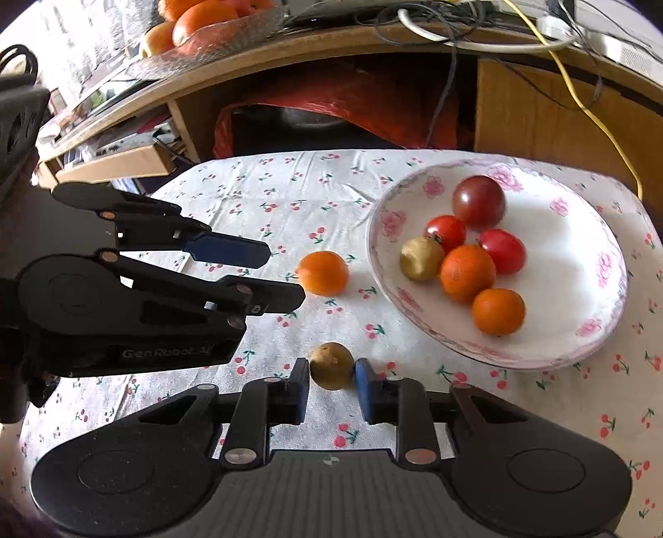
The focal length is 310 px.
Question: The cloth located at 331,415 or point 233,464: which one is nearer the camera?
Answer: point 233,464

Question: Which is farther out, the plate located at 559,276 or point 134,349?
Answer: the plate located at 559,276

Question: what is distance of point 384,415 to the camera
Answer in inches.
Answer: roughly 3.8 inches

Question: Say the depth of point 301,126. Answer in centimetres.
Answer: roughly 40.7 centimetres

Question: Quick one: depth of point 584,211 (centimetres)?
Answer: roughly 17.0 centimetres

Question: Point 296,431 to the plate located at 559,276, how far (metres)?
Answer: roughly 0.198 metres

